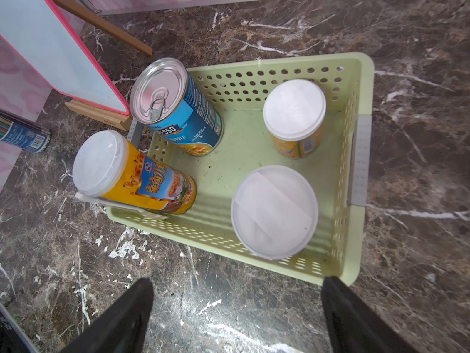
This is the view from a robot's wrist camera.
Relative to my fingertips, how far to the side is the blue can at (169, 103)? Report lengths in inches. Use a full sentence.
For the fingers to line up with the blue can at (169, 103), the hand should shift 3.2 inches left.
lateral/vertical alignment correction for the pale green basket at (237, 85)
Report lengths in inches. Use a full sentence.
The planar move that aligns the end effector with the pale green basket is 0.1 inches right and 2.8 inches up.
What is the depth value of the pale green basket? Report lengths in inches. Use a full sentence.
The pale green basket has a depth from the camera of 10.9 inches.
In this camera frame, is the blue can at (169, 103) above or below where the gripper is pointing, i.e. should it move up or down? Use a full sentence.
To be aimed dead at the blue can at (169, 103), I should move in my camera view up.
